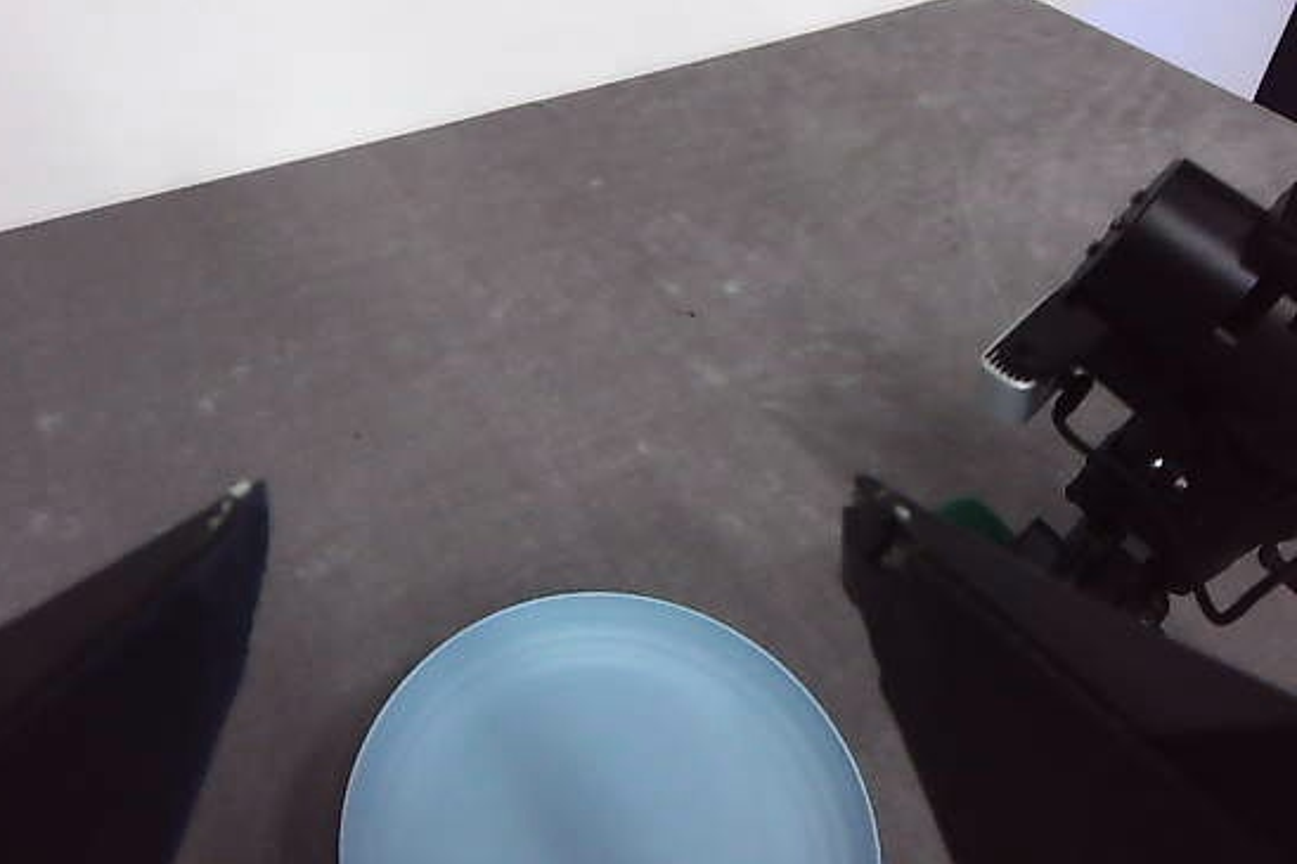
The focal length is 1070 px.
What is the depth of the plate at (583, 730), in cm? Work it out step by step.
True size ~ 19.3 cm
Edge pixels: (370, 730), (836, 730)
Size in pixels = 836 - 370 = 466 px
Depth = focal length * true size / size in pixels = 1070 * 19.3 / 466 = 44.3 cm
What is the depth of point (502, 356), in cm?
65.7
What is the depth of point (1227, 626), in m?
0.512
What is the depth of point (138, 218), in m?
0.755
